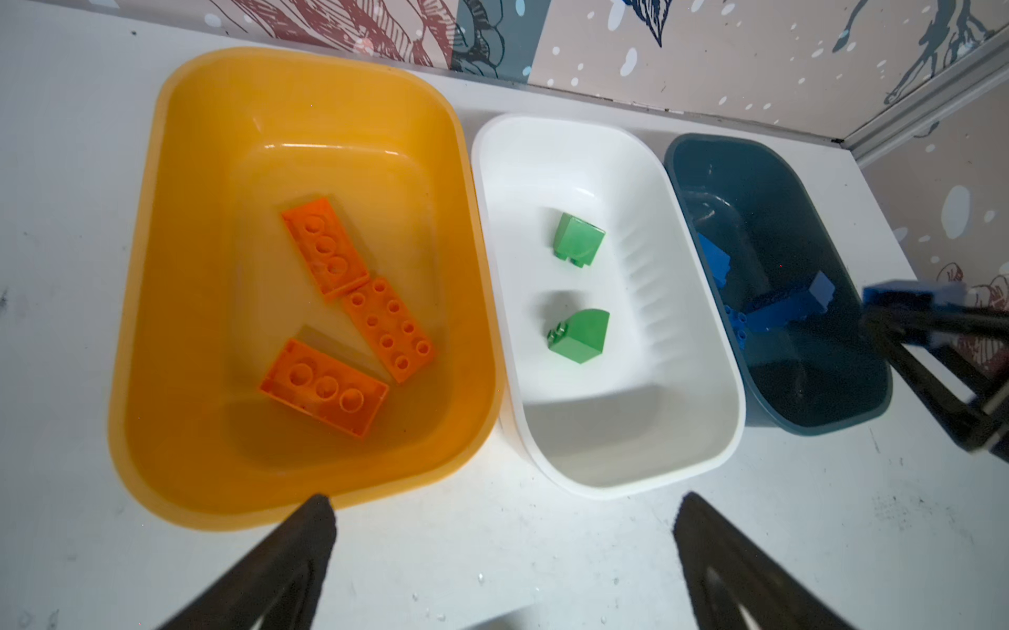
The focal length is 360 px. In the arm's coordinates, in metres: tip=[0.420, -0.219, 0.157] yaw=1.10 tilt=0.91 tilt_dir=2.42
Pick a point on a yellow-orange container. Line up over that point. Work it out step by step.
Yellow-orange container: pixel (278, 129)
Spot straight below the gripper: (428, 489)
Offset right in the picture ~ -0.124 m
Offset up in the picture ~ 0.216 m
Picture right, in the arm's axes = (cos(yaw), sin(yaw)) = (cos(1.10), sin(1.10)) = (0.454, 0.891)
Picture up, in the arm's axes = (-sin(yaw), cos(yaw)) = (-0.891, 0.454)
Move = offset right * picture right + offset up * picture up = -0.124 * (0.454, 0.891) + 0.216 * (-0.891, 0.454) = (-0.249, -0.012) m
New position = tip + move = (0.420, -0.219) + (-0.249, -0.012) = (0.171, -0.231) m
Distance to move = sqrt((-0.249)**2 + (-0.012)**2) = 0.249 m
Lined up before the move (within 0.02 m)? 0.249 >= 0.02, so no
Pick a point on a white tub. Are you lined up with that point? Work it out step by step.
White tub: pixel (628, 421)
Spot straight below the gripper: (428, 489)
Offset right in the picture ~ 0.148 m
Offset up in the picture ~ 0.040 m
Picture right, in the arm's axes = (cos(yaw), sin(yaw)) = (cos(1.10), sin(1.10)) = (0.454, 0.891)
Picture up, in the arm's axes = (-sin(yaw), cos(yaw)) = (-0.891, 0.454)
Move = offset right * picture right + offset up * picture up = 0.148 * (0.454, 0.891) + 0.040 * (-0.891, 0.454) = (0.032, 0.150) m
New position = tip + move = (0.420, -0.219) + (0.032, 0.150) = (0.452, -0.069) m
Distance to move = sqrt(0.032**2 + 0.150**2) = 0.153 m
Lined up (within 0.02 m)? 0.153 >= 0.02, so no
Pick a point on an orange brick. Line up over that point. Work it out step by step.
Orange brick: pixel (310, 381)
Spot straight below the gripper: (428, 489)
Offset right in the picture ~ -0.075 m
Offset up in the picture ~ 0.054 m
Picture right, in the arm's axes = (cos(yaw), sin(yaw)) = (cos(1.10), sin(1.10)) = (0.454, 0.891)
Picture up, in the arm's axes = (-sin(yaw), cos(yaw)) = (-0.891, 0.454)
Move = offset right * picture right + offset up * picture up = -0.075 * (0.454, 0.891) + 0.054 * (-0.891, 0.454) = (-0.082, -0.042) m
New position = tip + move = (0.420, -0.219) + (-0.082, -0.042) = (0.338, -0.261) m
Distance to move = sqrt((-0.082)**2 + (-0.042)**2) = 0.092 m
Lined up before the move (within 0.02 m)? 0.092 >= 0.02, so no
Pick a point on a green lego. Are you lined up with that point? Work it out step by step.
Green lego: pixel (576, 339)
Spot straight below the gripper: (428, 489)
Offset right in the picture ~ 0.090 m
Offset up in the picture ~ 0.086 m
Picture right, in the arm's axes = (cos(yaw), sin(yaw)) = (cos(1.10), sin(1.10)) = (0.454, 0.891)
Picture up, in the arm's axes = (-sin(yaw), cos(yaw)) = (-0.891, 0.454)
Move = offset right * picture right + offset up * picture up = 0.090 * (0.454, 0.891) + 0.086 * (-0.891, 0.454) = (-0.036, 0.119) m
New position = tip + move = (0.420, -0.219) + (-0.036, 0.119) = (0.384, -0.100) m
Distance to move = sqrt((-0.036)**2 + 0.119**2) = 0.124 m
Lined up (within 0.02 m)? 0.124 >= 0.02, so no
